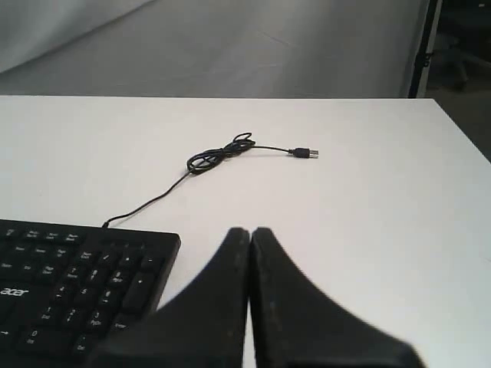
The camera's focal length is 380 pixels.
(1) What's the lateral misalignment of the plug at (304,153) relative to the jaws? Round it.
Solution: Probably 0.08 m to the right.
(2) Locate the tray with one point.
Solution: I can't tell, because I don't see any tray.
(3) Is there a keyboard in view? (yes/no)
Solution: Yes.
